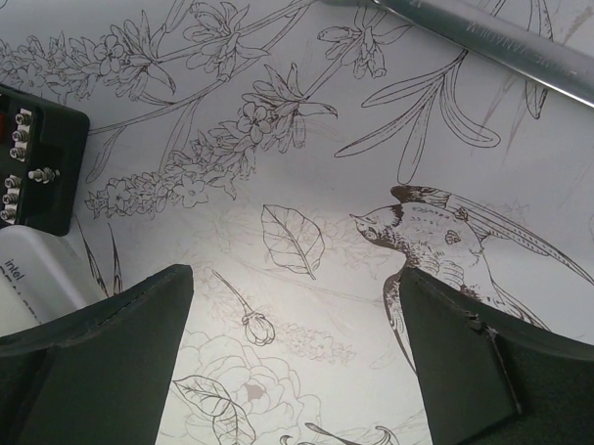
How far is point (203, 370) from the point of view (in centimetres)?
24.6

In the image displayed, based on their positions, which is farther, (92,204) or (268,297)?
(92,204)

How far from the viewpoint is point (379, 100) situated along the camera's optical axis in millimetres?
200

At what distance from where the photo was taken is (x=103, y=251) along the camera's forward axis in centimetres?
25.3

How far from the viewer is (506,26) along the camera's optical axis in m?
0.177

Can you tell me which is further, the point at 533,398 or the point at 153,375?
the point at 153,375

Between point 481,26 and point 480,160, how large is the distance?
62 mm

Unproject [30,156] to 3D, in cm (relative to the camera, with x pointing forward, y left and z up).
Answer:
(22.7, 15.7, 3.9)

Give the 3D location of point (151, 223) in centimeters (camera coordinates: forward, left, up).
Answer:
(24.2, 9.1, -0.1)

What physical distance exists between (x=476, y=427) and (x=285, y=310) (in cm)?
15.0

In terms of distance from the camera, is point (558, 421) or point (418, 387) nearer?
point (558, 421)

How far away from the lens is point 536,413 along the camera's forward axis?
0.064 metres

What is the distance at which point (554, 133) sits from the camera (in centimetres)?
18.2

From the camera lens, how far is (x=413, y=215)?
0.203 m

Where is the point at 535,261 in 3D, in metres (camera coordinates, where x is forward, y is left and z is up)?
(0.191, -0.121, -0.020)

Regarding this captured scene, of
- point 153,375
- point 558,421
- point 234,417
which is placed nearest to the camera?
point 558,421

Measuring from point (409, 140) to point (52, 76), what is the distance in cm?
22.5

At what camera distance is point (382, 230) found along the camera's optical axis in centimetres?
20.8

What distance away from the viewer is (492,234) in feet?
0.638

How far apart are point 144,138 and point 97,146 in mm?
35

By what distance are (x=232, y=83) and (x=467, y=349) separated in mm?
184

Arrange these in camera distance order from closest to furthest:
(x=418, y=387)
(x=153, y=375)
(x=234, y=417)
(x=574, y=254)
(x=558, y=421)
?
(x=558, y=421), (x=153, y=375), (x=574, y=254), (x=418, y=387), (x=234, y=417)

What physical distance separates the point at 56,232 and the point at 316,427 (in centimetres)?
20.6
